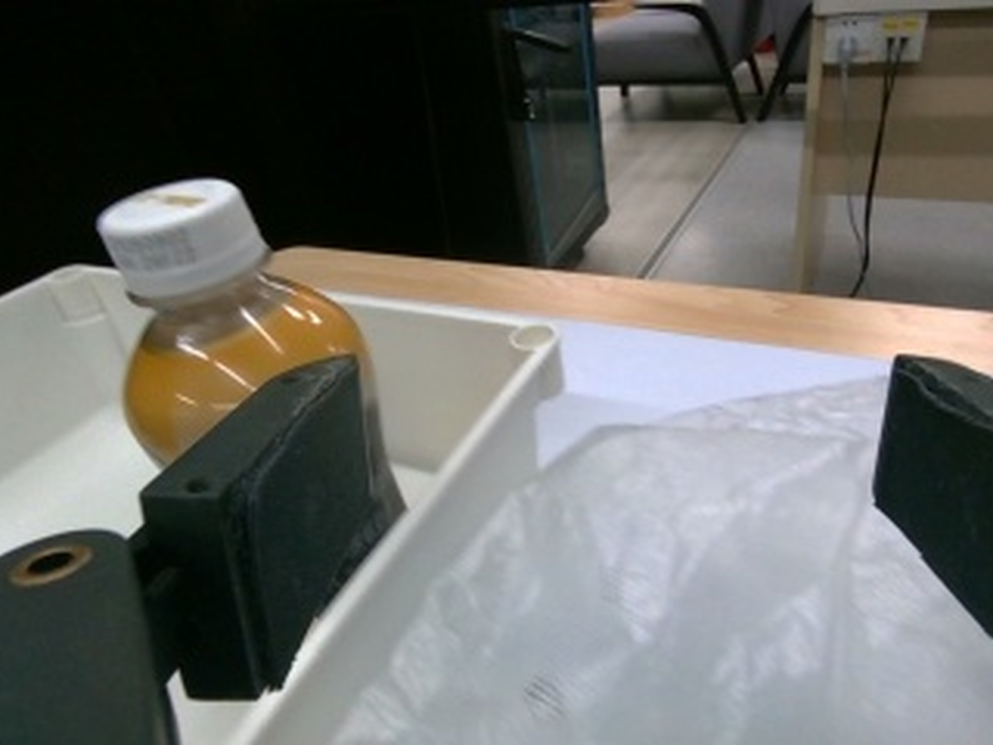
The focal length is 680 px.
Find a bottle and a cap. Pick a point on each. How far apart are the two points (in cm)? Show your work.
Bottle: pixel (240, 324), depth ~ 15.7 cm
Cap: pixel (178, 231), depth ~ 14.2 cm
Gap in the image plane ~ 1.9 cm
Depth gap = 15.7 - 14.2 = 1.5 cm
Distance = sqrt(gap in the image plane**2 + depth gap**2) = sqrt(1.9**2 + 1.5**2) = 2.4 cm
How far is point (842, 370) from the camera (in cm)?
35.3
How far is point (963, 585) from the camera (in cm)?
8.5
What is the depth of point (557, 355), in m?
0.25
